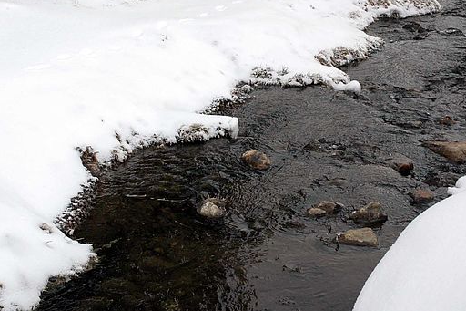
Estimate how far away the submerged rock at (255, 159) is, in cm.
582.0
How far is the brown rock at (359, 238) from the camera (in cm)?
475.8
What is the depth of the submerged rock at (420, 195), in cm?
525.0
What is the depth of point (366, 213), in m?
5.023
